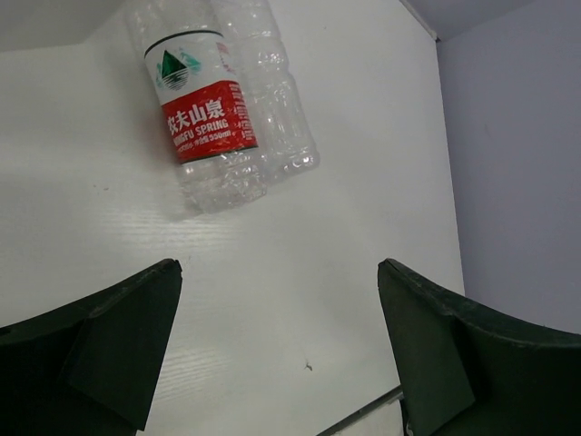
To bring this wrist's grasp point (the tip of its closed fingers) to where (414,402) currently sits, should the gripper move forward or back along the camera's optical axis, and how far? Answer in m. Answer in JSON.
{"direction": "back", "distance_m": 0.044}

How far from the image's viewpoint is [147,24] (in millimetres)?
262

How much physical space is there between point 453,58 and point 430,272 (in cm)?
57.5

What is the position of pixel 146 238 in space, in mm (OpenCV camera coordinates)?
(-110, 11, 265)

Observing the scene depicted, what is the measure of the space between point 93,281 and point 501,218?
0.813 meters

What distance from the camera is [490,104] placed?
0.818m

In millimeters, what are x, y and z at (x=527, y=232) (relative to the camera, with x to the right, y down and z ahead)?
(500, 19, 749)

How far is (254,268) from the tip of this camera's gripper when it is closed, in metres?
0.194

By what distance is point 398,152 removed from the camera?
23.84 inches

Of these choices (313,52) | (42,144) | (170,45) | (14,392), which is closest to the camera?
(14,392)

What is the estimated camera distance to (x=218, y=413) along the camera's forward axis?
29.2 cm

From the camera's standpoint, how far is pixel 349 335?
439mm

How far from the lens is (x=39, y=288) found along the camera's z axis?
0.699ft

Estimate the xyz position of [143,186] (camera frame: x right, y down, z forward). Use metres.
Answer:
(-0.113, -0.028, 0.269)

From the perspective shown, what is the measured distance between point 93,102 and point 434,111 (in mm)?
710

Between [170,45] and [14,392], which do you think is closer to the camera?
[14,392]

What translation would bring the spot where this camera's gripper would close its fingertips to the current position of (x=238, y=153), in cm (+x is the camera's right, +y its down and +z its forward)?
(-3.5, -6.8, 11.5)

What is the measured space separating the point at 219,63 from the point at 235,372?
25.3 centimetres

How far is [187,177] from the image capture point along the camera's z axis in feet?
0.910

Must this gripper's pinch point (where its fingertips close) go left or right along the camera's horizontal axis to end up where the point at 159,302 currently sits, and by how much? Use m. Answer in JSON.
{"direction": "left", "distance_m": 0.041}

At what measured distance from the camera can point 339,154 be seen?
46.9 cm

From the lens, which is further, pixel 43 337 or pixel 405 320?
pixel 405 320

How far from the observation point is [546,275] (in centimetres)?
72.2

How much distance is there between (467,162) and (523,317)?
365mm

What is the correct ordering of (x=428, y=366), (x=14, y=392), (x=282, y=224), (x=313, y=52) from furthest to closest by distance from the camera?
(x=313, y=52), (x=282, y=224), (x=428, y=366), (x=14, y=392)

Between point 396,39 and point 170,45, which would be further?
point 396,39
